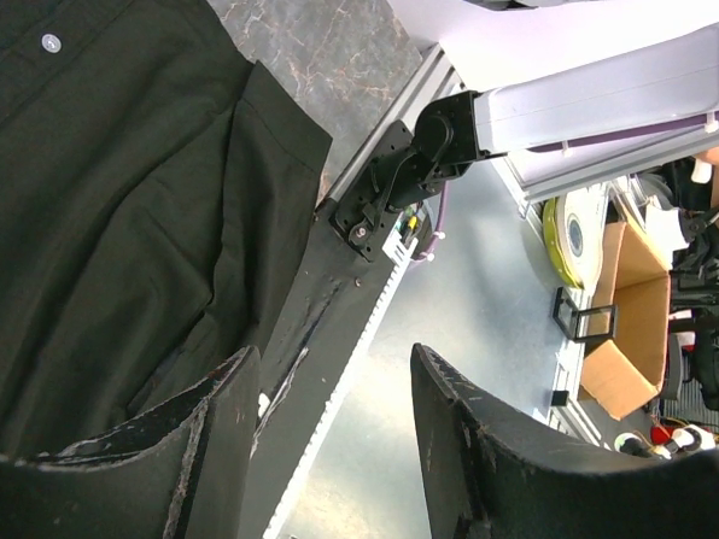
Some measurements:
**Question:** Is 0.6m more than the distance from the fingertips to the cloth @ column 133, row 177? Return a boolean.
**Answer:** True

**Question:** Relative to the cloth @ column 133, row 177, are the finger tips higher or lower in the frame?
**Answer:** Lower

